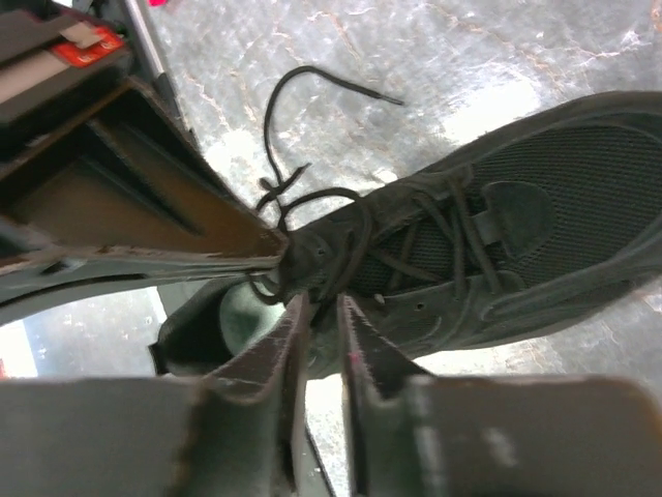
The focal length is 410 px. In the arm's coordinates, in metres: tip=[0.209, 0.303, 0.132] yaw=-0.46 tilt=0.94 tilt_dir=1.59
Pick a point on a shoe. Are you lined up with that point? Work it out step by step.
Shoe: pixel (538, 207)
Where the gripper would land if lowered vertically: (428, 270)
Gap right in the picture ≈ 0.067 m
Gap up in the picture ≈ 0.036 m
Picture right, in the arm's axes = (cos(yaw), sin(yaw)) = (cos(-0.46), sin(-0.46)) = (0.896, -0.444)
Picture up, in the arm's axes = (-sin(yaw), cos(yaw)) = (0.444, 0.896)
Move = gap right × picture right + gap up × picture up = 0.067 × (0.896, -0.444) + 0.036 × (0.444, 0.896) = (0.076, 0.003) m
Target = tip + move = (0.209, 0.303) + (0.076, 0.003) = (0.285, 0.306) m
Length of the move = √(0.076² + 0.003²) = 0.076 m
Lined up (within 0.02 m)? 0.076 ≥ 0.02, so no
